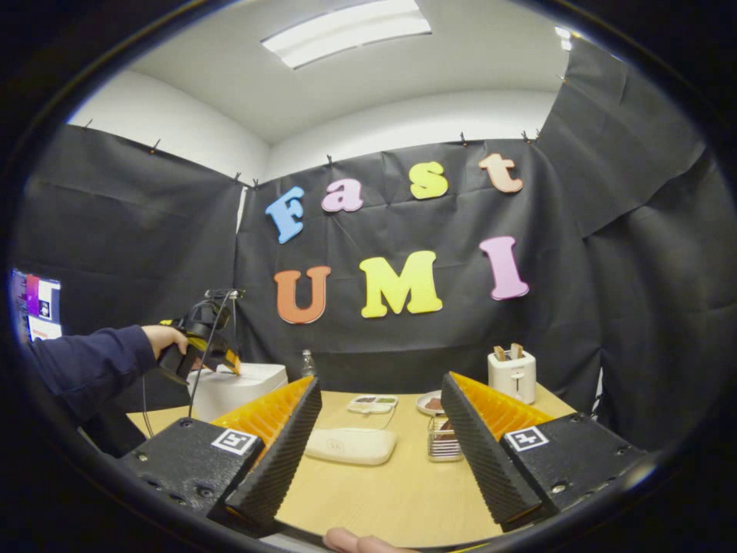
Estimate the camera's range to the cooker at (245,384). Give it in centimetres. -> 46.7 centimeters
Estimate the depth separation of the spot at pixel (327,127) relative to the spot at pixel (490,327). Give it in centimetres. -> 127.6 centimeters
Work out how far the spot at pixel (326,117) is from the camera's viewpoint. Give it in centimetres. -> 224.0 centimeters
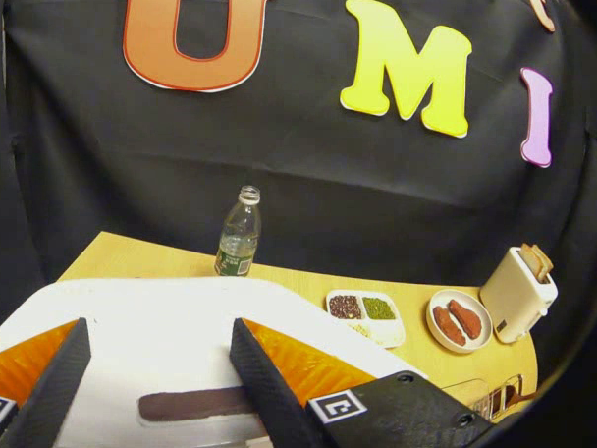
Estimate the camera's range to the spot at pixel (307,23). Give it in centimetres. -> 48.8 centimeters
Estimate the depth separation of the spot at pixel (427,80) relative to the spot at pixel (376,10). Give it in centimetres. -> 8.8 centimeters
Work out how far the spot at pixel (260,79) is from the camera's viewpoint. Give it in centimetres. -> 52.5 centimeters
